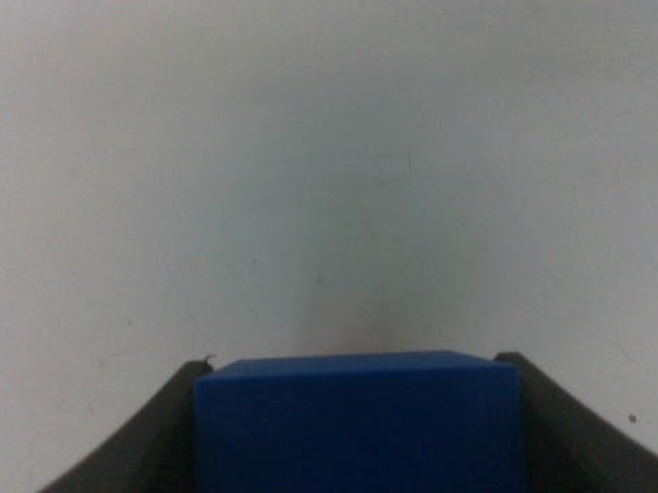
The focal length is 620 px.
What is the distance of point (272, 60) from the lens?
0.977 ft

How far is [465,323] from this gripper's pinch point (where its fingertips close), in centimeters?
17.1

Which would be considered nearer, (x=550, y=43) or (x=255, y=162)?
(x=255, y=162)

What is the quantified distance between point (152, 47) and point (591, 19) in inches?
8.63

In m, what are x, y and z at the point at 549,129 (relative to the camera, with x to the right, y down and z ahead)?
(0.107, -0.057, 0.303)

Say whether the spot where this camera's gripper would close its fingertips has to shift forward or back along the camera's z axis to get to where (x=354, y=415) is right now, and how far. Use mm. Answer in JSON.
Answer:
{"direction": "back", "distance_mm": 19}

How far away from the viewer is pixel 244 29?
0.300 meters

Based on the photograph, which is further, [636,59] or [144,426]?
[636,59]

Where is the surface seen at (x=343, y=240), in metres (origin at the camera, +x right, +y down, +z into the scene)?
(0.007, -0.003, 0.283)

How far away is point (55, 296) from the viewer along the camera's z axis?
0.267 m

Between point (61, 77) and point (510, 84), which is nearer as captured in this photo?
point (61, 77)

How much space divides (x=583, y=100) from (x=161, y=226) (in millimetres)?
213

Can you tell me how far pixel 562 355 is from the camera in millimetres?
282

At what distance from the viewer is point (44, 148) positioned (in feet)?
0.916

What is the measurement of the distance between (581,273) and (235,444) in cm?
23.3

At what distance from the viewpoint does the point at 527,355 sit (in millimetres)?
280

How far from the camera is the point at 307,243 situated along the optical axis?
28.2 centimetres

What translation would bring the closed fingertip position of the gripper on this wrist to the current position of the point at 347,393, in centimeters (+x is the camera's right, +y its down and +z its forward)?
(-0.2, -0.7, -1.8)

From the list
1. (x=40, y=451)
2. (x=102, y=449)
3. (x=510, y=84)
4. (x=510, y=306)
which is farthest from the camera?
(x=510, y=84)

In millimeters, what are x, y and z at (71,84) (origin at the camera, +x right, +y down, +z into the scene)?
(-117, -74, 286)

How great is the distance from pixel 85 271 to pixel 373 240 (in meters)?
0.127

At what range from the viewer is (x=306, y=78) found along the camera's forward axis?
0.298 m

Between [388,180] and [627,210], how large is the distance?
0.116m

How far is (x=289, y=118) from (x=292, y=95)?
1.2 cm

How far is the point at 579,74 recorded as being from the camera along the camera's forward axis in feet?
1.020

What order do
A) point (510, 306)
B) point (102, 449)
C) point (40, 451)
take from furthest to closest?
point (510, 306)
point (40, 451)
point (102, 449)

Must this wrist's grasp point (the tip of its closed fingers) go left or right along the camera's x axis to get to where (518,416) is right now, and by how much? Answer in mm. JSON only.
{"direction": "right", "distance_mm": 26}
